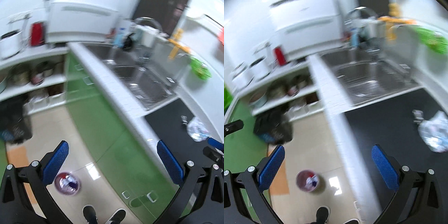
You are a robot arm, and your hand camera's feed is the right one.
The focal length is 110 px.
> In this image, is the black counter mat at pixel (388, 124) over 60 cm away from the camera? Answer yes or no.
No.
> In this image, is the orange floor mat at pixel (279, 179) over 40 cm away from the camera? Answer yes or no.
Yes.
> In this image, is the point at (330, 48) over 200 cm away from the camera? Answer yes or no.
No.
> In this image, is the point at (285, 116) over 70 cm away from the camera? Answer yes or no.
Yes.
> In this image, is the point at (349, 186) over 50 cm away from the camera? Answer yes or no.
Yes.
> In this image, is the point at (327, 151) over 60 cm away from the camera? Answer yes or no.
Yes.
